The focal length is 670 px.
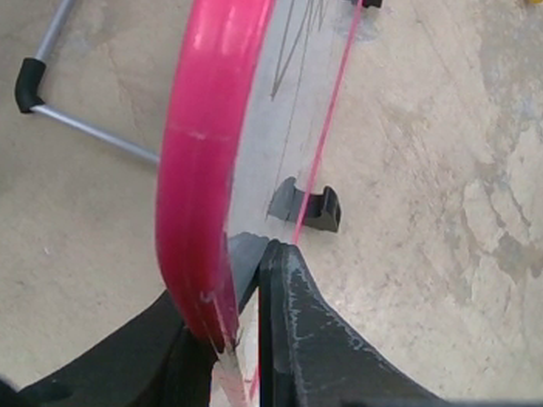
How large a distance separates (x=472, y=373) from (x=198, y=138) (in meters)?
0.357

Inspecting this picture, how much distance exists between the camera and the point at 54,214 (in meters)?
0.309

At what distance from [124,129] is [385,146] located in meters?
0.154

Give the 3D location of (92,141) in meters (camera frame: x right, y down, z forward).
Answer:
(-0.087, -0.031, 0.324)

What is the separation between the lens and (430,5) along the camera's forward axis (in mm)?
435

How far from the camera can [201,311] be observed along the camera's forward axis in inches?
3.22

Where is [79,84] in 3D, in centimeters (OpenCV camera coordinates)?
(-9.5, -6.0, 32.9)

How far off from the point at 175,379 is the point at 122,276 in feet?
0.800

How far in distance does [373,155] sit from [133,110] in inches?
5.55

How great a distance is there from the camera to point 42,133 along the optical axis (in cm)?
31.6

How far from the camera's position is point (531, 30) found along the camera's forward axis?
468 mm

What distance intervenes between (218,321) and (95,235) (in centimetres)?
24.0

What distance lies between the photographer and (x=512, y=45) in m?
0.456

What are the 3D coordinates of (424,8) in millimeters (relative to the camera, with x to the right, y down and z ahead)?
(102, -130, 432)

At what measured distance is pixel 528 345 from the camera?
0.399 metres

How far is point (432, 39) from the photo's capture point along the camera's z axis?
1.403ft

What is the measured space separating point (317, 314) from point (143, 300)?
8.88 inches

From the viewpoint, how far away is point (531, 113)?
44.7cm
